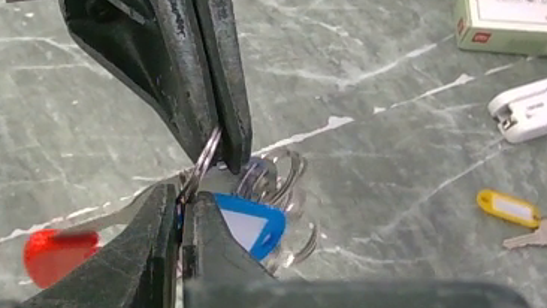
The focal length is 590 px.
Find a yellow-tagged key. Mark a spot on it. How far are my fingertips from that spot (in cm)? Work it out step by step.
Where the fingertips would meet: at (196, 195), depth: about 14.9 cm
Yellow-tagged key: at (511, 208), depth: about 43.8 cm
Ahead = object depth - fingertip depth = 43.8 - 14.9 = 28.9 cm
Right of the fingertips: about 23.0 cm
Down from the fingertips: about 4.3 cm
Distance = sqrt(ahead^2 + right^2 + down^2) = sqrt(28.9^2 + 23.0^2 + 4.3^2) = 37.2 cm
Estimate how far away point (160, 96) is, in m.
0.162
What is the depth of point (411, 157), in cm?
46.2
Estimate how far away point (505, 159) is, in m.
0.464
